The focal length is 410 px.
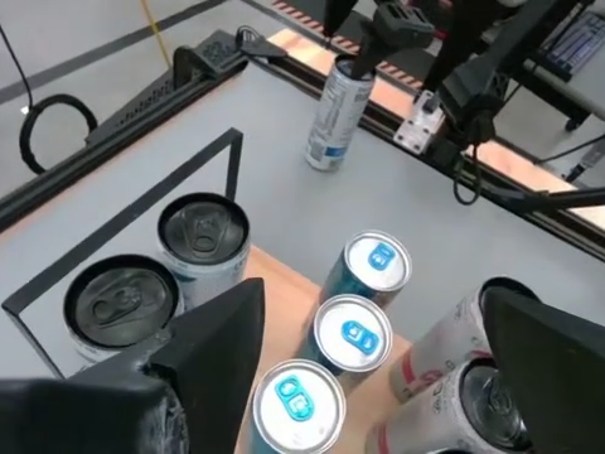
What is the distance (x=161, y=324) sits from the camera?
8.59 inches

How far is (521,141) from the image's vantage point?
2.29 metres

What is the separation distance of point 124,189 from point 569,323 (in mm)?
499

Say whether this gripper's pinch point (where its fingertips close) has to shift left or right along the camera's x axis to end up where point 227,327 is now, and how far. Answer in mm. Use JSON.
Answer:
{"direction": "left", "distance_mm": 33}

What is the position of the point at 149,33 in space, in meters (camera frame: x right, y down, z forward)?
(-0.768, -0.976, 2.120)

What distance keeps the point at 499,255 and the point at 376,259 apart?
356mm

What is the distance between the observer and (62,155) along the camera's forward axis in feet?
4.92

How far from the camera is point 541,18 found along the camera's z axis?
477 mm

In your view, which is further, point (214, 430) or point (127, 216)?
point (127, 216)

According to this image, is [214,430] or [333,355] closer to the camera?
[214,430]

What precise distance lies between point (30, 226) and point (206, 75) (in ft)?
1.09

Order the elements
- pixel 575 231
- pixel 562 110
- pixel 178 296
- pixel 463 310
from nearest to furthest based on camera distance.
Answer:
pixel 178 296
pixel 463 310
pixel 575 231
pixel 562 110

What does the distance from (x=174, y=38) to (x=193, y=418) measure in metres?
2.41

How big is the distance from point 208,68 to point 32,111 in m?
0.90

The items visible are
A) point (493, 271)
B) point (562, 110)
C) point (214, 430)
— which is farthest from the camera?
point (562, 110)

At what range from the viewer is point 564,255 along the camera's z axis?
0.60 metres

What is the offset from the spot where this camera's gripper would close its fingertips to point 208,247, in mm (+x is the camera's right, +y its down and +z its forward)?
(-75, -7, 144)

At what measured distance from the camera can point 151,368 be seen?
64 millimetres

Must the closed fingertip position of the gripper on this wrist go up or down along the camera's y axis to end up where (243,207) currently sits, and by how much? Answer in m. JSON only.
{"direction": "up", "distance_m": 0.044}

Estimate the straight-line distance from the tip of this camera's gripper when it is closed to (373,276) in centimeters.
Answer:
18.4

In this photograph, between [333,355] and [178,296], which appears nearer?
[178,296]

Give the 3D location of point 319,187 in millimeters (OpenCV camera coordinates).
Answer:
(25, -55, 567)

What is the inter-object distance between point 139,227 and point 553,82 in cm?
89.9

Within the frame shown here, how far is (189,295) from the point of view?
0.847ft

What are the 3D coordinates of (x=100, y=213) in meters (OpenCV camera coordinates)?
(-0.223, -0.014, 0.469)

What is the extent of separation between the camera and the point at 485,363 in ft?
0.81

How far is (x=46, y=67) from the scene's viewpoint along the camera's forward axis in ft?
5.95
